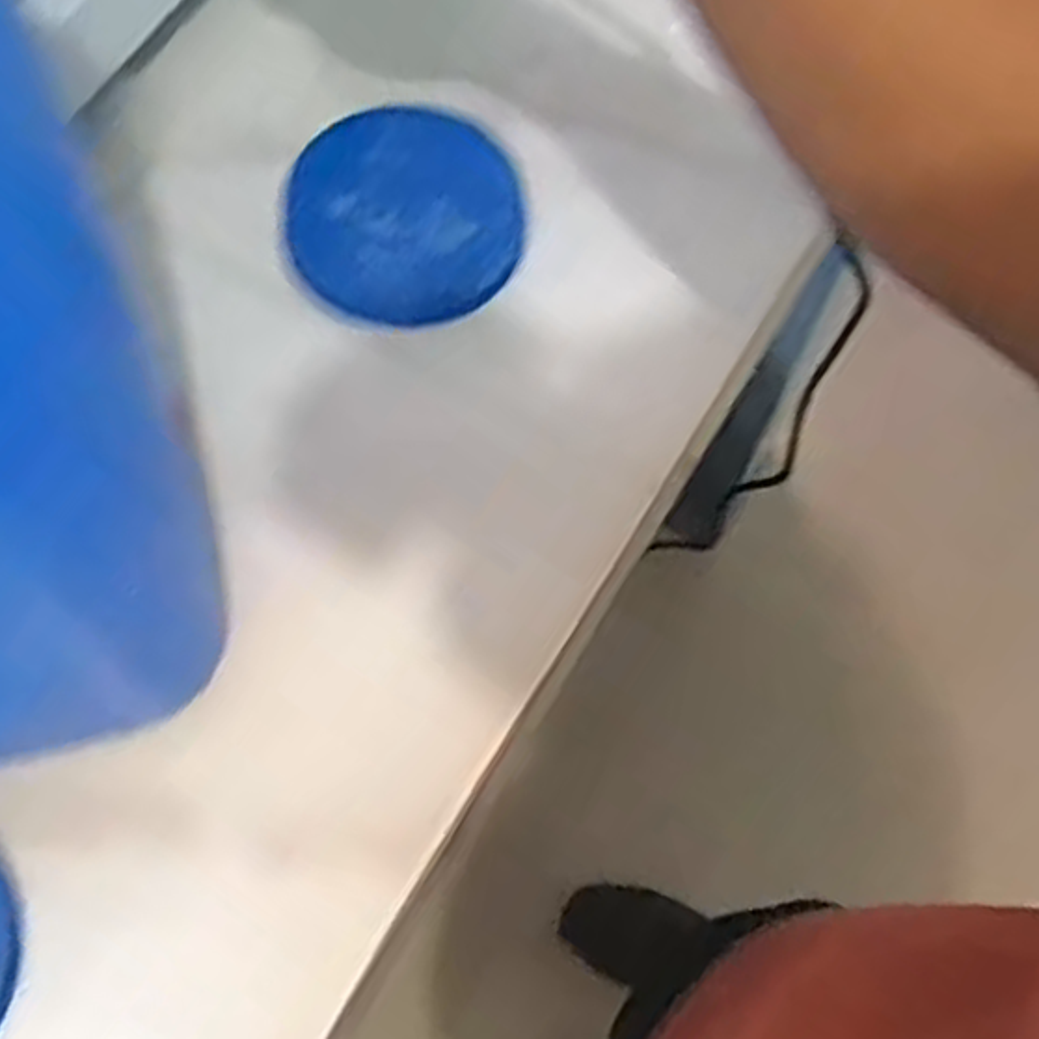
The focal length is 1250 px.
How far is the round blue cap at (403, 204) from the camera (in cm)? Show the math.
Opposite edges: (281, 217), (527, 217)
True size ≈ 12.3 cm
Apparent size = 527 - 281 = 246 px
Depth = focal length * true size / apparent size = 1250 * 12.3 / 246 = 62.5 cm
